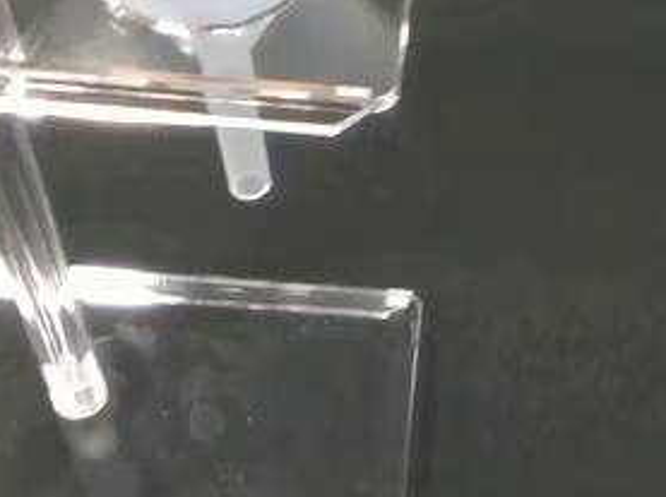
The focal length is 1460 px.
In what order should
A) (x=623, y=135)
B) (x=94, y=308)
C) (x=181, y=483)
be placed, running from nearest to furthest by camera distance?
1. (x=181, y=483)
2. (x=94, y=308)
3. (x=623, y=135)

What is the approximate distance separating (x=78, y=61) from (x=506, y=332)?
21.5cm

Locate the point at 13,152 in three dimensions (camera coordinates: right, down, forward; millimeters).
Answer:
(-73, -22, 349)

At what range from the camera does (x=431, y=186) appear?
0.50m

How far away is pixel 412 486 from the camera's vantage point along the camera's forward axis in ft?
1.42

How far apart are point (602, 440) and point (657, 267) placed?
7.0 centimetres

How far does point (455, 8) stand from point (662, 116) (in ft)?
0.30

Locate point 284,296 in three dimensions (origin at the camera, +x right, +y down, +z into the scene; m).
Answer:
(-0.015, 0.016, 0.477)

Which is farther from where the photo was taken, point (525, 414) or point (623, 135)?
point (623, 135)

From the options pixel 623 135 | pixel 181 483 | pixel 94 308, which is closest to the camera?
pixel 181 483

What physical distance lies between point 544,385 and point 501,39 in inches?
6.04

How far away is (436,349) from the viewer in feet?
1.52

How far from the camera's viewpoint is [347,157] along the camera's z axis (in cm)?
51.4

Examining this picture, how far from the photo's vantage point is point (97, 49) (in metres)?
0.29

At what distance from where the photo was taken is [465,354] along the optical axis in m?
0.46

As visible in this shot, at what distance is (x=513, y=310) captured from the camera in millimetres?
471

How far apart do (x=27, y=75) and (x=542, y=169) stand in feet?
0.83

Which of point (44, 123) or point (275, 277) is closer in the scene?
point (275, 277)

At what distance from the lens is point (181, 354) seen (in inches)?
18.26

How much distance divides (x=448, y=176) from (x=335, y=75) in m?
0.23

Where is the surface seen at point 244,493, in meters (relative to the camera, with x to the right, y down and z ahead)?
(-0.026, 0.072, 0.433)

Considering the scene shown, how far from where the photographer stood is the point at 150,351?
1.525 feet

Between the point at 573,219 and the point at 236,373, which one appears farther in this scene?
the point at 573,219
